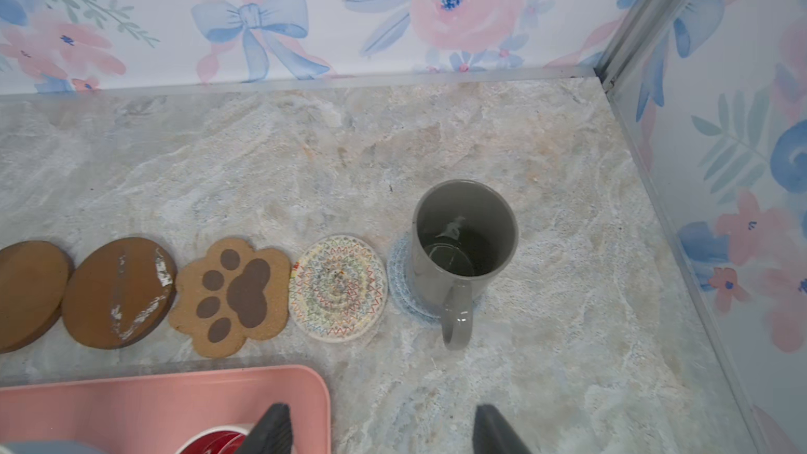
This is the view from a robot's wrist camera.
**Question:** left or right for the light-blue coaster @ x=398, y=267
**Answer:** Looks like right.

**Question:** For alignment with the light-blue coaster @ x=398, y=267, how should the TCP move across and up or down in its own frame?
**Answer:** It's 1.1 centimetres to the right and 12.3 centimetres down in the gripper's frame.

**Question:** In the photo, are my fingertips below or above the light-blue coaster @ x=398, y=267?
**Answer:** In the photo, the fingertips are below the light-blue coaster @ x=398, y=267.

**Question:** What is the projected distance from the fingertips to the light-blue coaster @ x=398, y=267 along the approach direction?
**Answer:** 26.2 centimetres.

